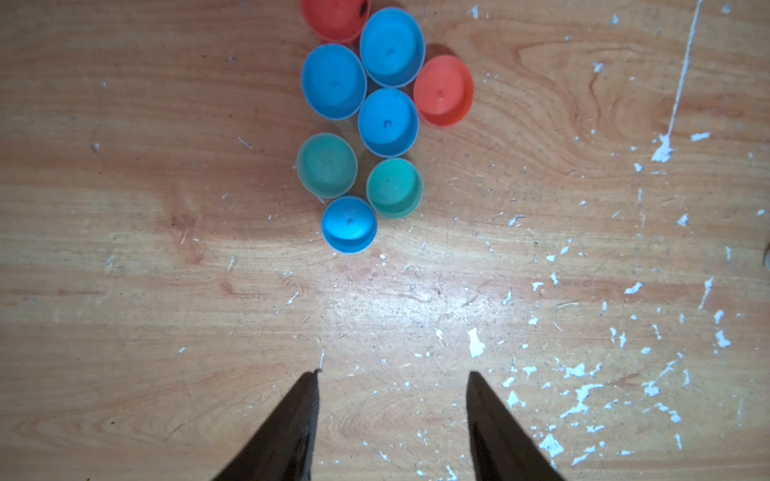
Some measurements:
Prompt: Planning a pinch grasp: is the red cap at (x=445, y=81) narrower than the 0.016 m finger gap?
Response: No.

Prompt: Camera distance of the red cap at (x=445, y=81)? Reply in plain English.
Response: The z-distance from the camera to the red cap at (x=445, y=81) is 0.119 m.

